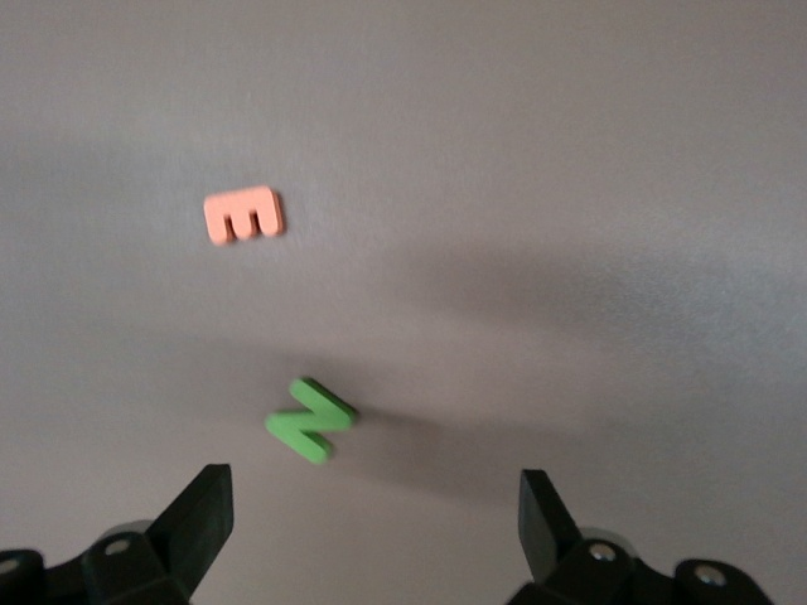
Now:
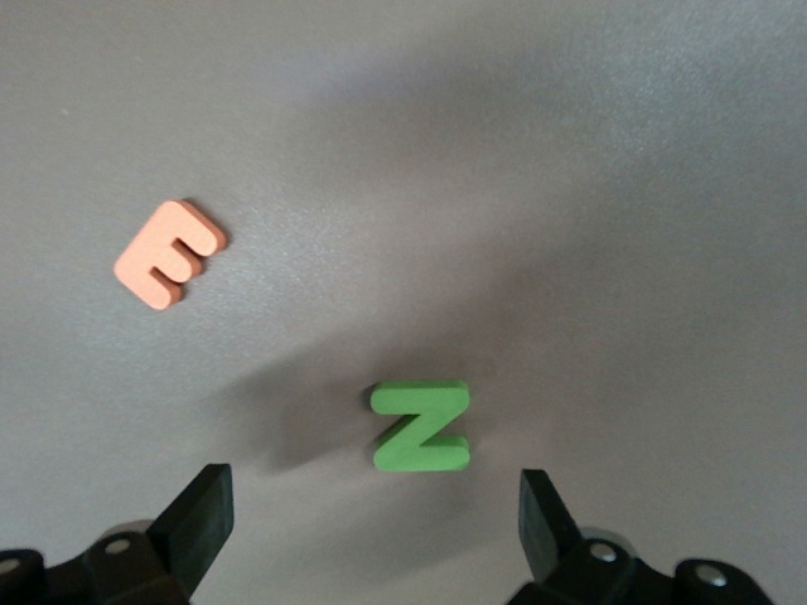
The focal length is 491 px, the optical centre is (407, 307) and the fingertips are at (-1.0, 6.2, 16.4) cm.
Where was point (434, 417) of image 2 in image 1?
[319, 419]
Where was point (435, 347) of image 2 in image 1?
[357, 376]
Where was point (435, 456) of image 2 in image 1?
[303, 443]
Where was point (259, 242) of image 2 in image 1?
[299, 247]
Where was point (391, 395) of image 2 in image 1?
[304, 388]
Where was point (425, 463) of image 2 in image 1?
[295, 443]
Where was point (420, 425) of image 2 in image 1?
[308, 418]
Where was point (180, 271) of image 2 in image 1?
[242, 229]
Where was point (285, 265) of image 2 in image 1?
[303, 270]
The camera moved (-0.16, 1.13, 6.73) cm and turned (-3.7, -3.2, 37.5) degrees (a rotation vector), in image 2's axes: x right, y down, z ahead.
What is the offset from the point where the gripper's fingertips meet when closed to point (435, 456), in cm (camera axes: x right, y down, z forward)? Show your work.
In image 1: (303, 443)
Lens distortion: small
With the camera's turn undone = (303, 443) rotated by (3.7, 3.2, -37.5) degrees = (423, 437)
Shift in y = 437 - 456 = -19 px
Pixels from centre = 437 - 307 = 130 px
Depth = (focal length × move down - pixels from centre × move ahead) / shift = (491 × 1.13 - 130 × 6.73) / (-19) = (554.83 - 874.9) / (-19) = -320.07 / (-19) = 16.8 cm
Right of the camera = (x - centre x) × depth / focal length = (435 - 407) × 16.8 / 491 = 1.0 cm
Down from the camera = (y - centre y) × depth / focal length = (456 - 307) × 16.8 / 491 = 5.1 cm
Offset = (right, down, depth) - fingertips = (1.0, 5.1, 16.8) - (-1.0, 6.2, 16.4) = (2.0, -1.1, 0.4) cm
Between the fingers? maybe
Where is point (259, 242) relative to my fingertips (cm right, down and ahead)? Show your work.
In image 1: (299, 247)
Lens distortion: small
With the camera's turn undone = (299, 247) rotated by (3.7, 3.2, -37.5) degrees = (301, 287)
Shift in y = 287 - 242 = 45 px
Pixels from centre = 287 - 307 = -20 px
Depth = (focal length × move down - pixels from centre × move ahead) / shift = (491 × 1.13 - (-20) × 6.73) / 45 = (554.83 - (-134.6)) / 45 = 689.43 / 45 = 15.3 cm
Right of the camera = (x - centre x) × depth / focal length = (259 - 407) × 15.3 / 491 = -4.6 cm
Down from the camera = (y - centre y) × depth / focal length = (242 - 307) × 15.3 / 491 = -2.0 cm
Offset = (right, down, depth) - fingertips = (-4.6, -2.0, 15.3) - (-1.0, 6.2, 16.4) = (-3.6, -8.2, -1.1) cm
Between the fingers? no
